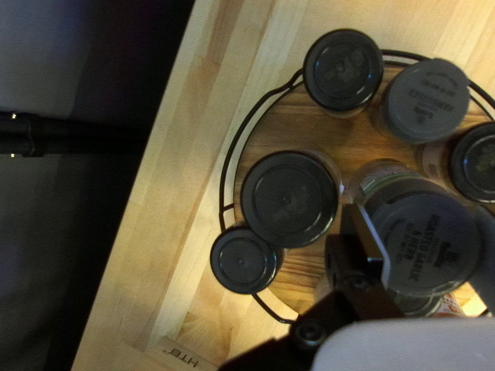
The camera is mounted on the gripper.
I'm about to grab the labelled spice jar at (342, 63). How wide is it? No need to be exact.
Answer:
About 0.04 m, judging by the image.
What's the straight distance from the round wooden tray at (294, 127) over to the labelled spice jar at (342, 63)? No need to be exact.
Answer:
About 0.12 m.
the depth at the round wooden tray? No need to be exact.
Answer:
Its depth is about 0.34 m.
